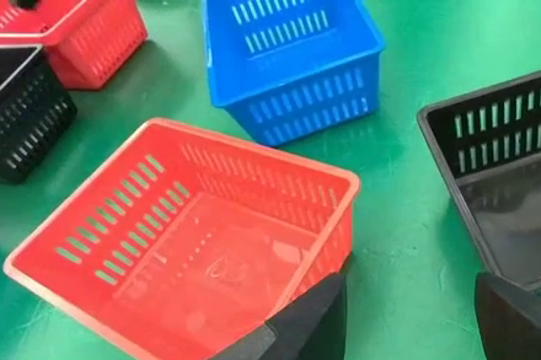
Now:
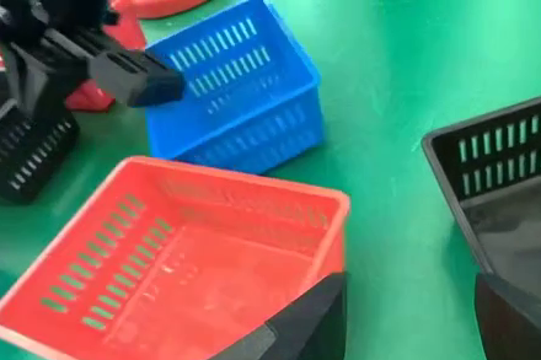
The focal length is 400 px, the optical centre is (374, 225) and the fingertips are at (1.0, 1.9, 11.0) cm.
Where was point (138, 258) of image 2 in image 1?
[153, 219]
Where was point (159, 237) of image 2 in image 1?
[175, 201]
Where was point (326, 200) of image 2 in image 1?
[337, 179]
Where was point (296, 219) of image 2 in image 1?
[307, 195]
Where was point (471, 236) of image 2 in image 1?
[469, 218]
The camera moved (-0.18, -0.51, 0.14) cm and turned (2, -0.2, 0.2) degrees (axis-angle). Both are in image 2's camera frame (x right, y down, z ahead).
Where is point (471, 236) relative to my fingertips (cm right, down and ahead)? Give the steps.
Match in image 1: (469, 218)
Lens distortion: small
With the camera's turn undone = (469, 218) rotated by (-2, 0.2, -0.2) degrees = (470, 232)
Parallax in y = 232 - 236 = -4 px, too small to triangulate
Estimated depth ≈ 17.3 cm
Right of the camera = (x - centre x) * depth / focal length = (471 - 374) * 17.3 / 400 = 4.2 cm
Down from the camera = (y - centre y) * depth / focal length = (236 - 225) * 17.3 / 400 = 0.5 cm
From the fingertips = (right, down, depth) - fingertips = (4.2, 0.5, 17.3) - (1.0, 1.9, 11.0) = (3.2, -1.4, 6.3) cm
Would the fingertips close on that exact spot? no
